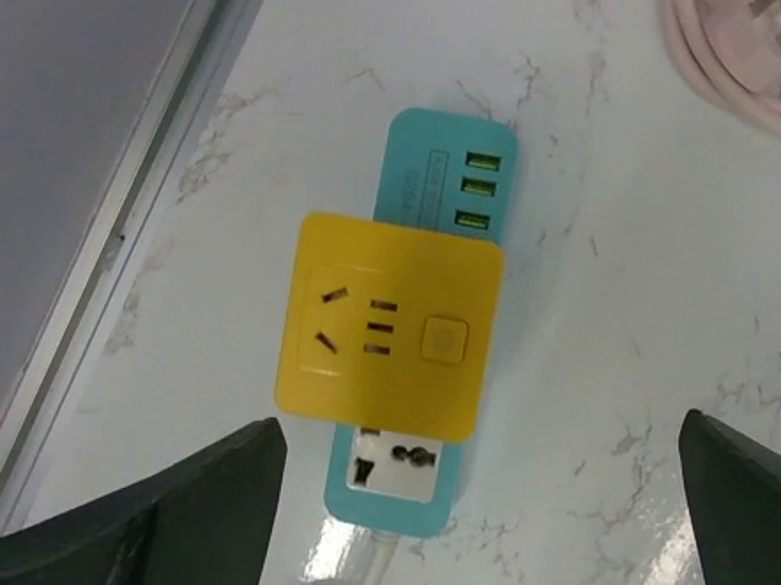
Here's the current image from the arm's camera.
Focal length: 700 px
> For my lab report, what is the width of the yellow plug located at (x=393, y=303)?
0.058 meters
> How far away does the yellow plug located at (x=393, y=303) sit from the point where this was shot?
0.198 meters
